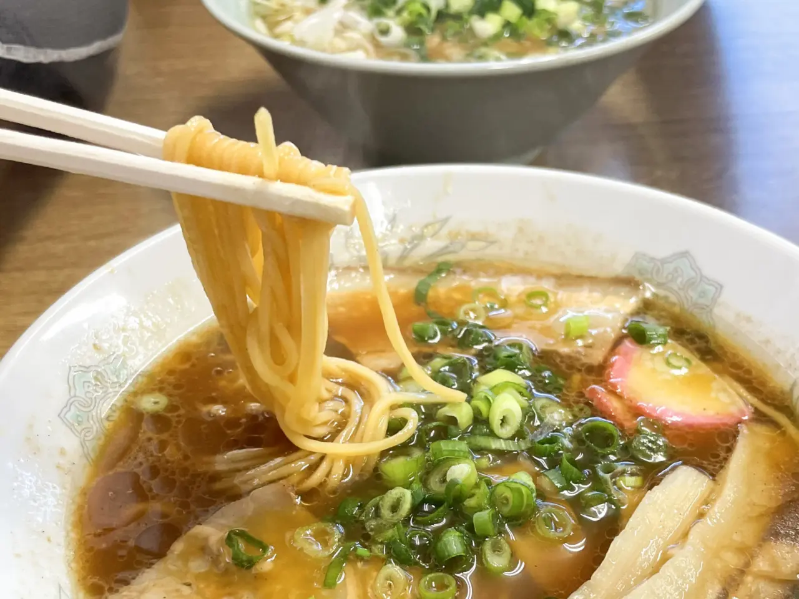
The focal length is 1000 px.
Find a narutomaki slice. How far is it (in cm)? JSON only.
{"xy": [673, 387], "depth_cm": 28.4}
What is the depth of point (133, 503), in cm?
26.0
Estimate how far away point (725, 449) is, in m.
0.270
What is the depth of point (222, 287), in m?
0.255
